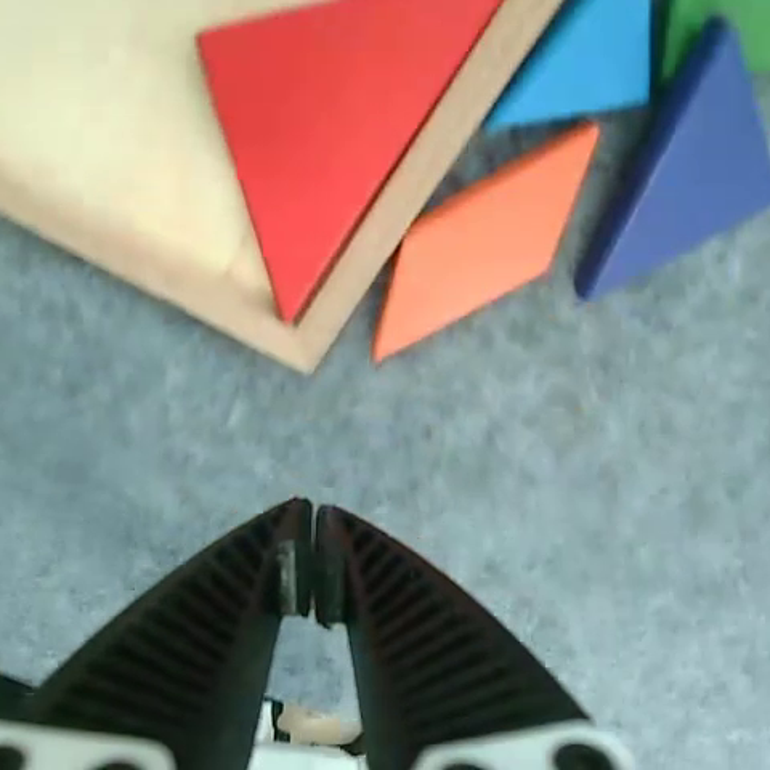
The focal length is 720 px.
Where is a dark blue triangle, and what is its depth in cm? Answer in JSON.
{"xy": [684, 162], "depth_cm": 15.2}
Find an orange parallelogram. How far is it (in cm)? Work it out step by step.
Location: (483, 241)
Endpoints: (458, 193), (513, 291)
Size in the image = √((513 − 458)² + (291 − 193)²) = 112 px
True size ≈ 2.7 cm
Depth = focal length × true size ÷ size in the image = 720 × 2.7 ÷ 112 = 17.4 cm
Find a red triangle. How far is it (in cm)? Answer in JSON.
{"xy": [332, 129], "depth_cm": 15.4}
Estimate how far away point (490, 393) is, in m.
0.196
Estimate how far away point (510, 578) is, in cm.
23.0
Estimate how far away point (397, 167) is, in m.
0.161
